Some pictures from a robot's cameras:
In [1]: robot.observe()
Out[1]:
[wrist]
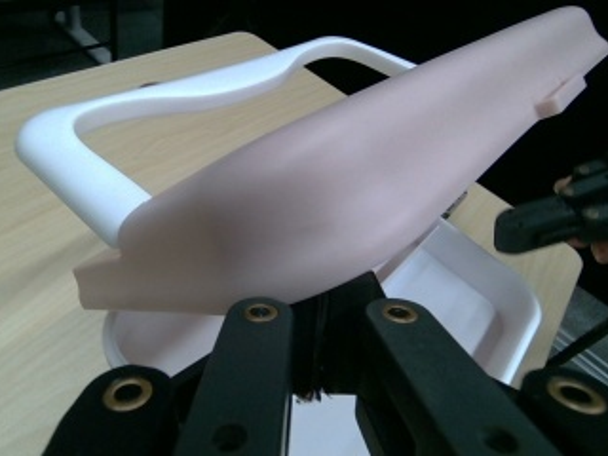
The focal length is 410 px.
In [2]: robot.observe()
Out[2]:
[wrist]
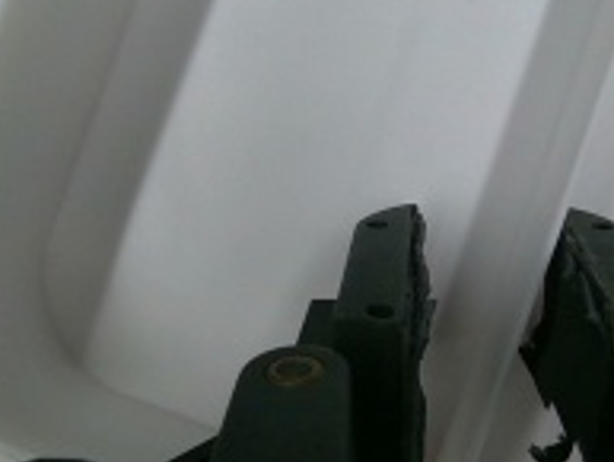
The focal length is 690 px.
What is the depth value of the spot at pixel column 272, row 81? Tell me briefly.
Estimated at 11.7cm.
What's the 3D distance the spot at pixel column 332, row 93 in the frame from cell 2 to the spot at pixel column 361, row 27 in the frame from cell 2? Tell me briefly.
Roughly 1.2cm.
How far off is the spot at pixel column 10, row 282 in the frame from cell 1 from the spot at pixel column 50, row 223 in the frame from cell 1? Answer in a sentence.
The distance is about 6.4cm.
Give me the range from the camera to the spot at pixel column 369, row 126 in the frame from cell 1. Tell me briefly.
About 8.2cm.
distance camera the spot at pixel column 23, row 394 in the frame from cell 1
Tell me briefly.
About 25.7cm from the camera.
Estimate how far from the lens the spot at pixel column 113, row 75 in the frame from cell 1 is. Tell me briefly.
51.0cm from the camera.
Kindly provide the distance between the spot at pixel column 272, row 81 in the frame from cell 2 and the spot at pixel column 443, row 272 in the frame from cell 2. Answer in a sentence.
I get 4.3cm.
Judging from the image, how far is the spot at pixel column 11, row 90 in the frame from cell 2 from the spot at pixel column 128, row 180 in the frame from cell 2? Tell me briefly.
Estimated: 2.4cm.
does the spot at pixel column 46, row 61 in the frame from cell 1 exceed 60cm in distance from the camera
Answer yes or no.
yes
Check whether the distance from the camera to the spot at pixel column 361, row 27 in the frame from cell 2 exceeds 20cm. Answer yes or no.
no
